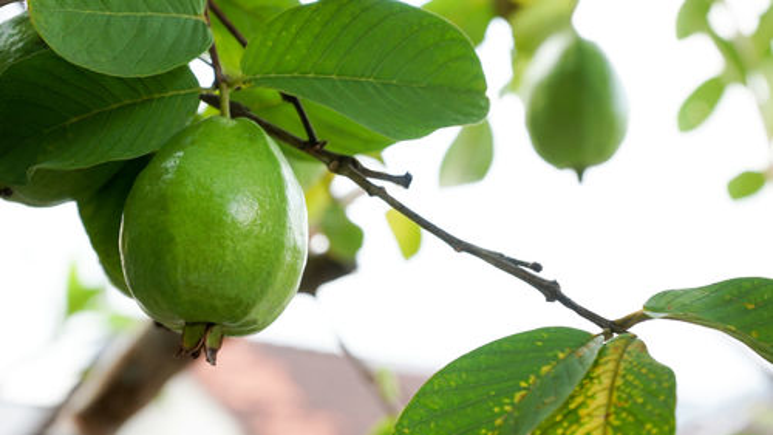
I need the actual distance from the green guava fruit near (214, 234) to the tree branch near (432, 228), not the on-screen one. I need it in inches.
4.0 in
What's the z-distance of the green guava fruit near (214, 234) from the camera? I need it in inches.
20.6 in
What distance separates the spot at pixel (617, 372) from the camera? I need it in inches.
21.8 in
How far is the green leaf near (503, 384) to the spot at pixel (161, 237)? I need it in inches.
5.7 in
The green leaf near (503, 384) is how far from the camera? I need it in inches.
21.7 in
